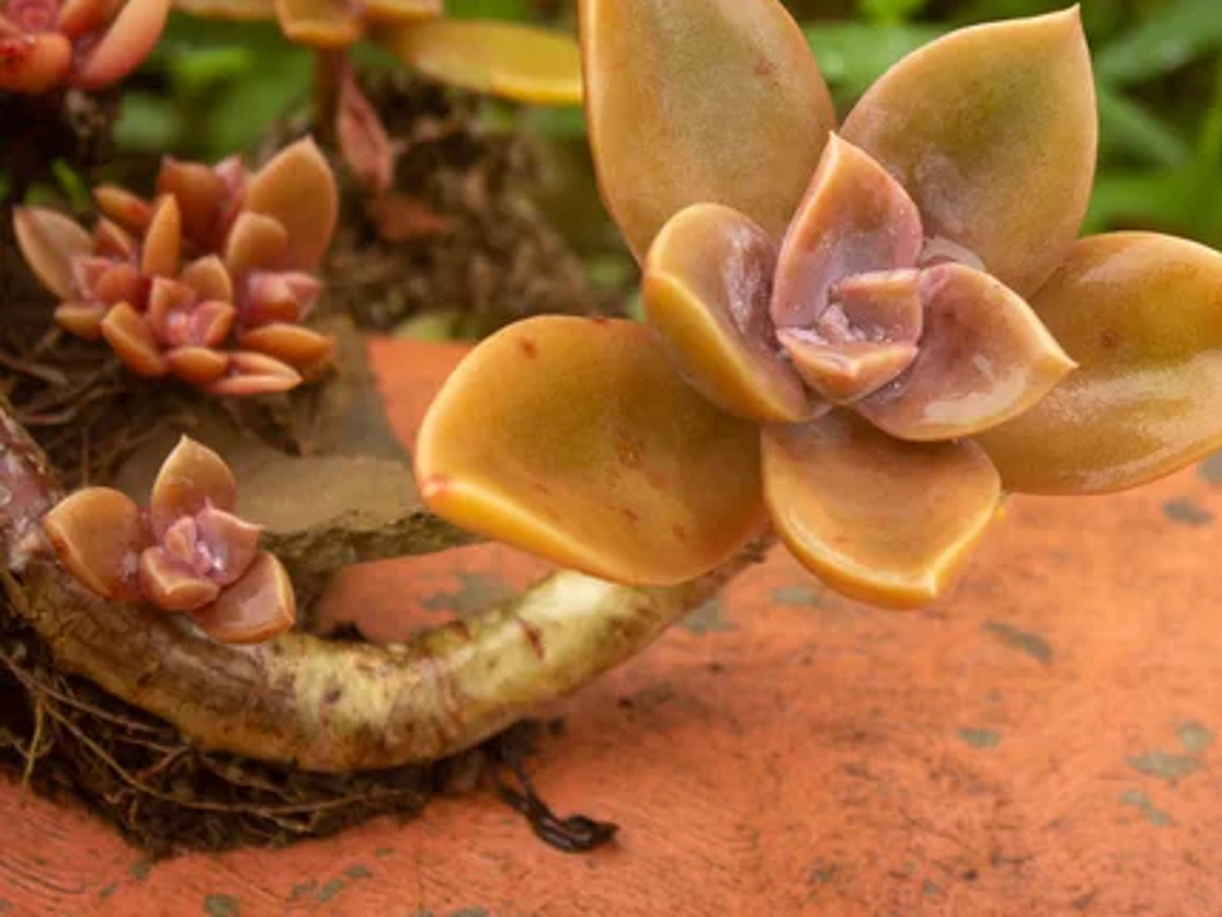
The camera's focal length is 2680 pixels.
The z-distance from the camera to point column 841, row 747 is 285 millimeters.
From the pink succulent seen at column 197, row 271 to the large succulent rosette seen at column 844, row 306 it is 74 millimeters.
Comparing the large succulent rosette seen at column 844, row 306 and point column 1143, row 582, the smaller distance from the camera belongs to the large succulent rosette seen at column 844, row 306.
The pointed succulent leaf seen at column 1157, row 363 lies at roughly 262 millimeters from the camera.
